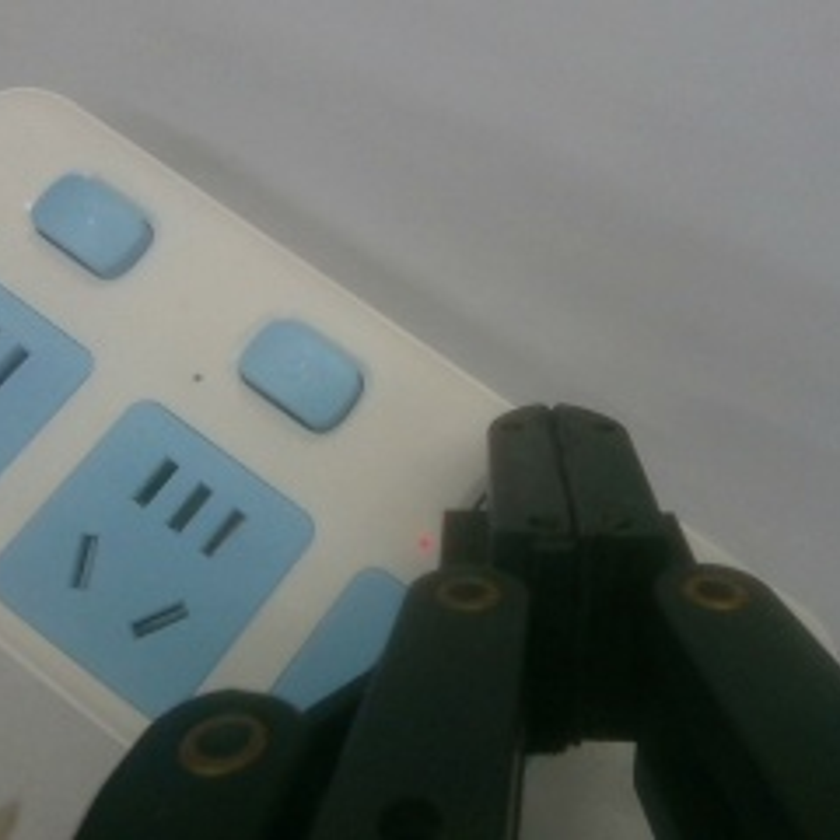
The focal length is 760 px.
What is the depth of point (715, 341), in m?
0.15
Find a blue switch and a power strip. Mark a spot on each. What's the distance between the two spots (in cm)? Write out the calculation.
Blue switch: pixel (92, 225), depth ≈ 11.7 cm
Power strip: pixel (120, 425), depth ≈ 11.0 cm
Offset in the image plane ≈ 3.2 cm
Depth offset = 11.7 - 11.0 = 0.7 cm
Straight-line distance = sqrt(offset in the image plane^2 + depth offset^2) = sqrt(3.2^2 + 0.7^2) = 3.3 cm
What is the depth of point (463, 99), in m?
0.16
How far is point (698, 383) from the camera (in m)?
0.15
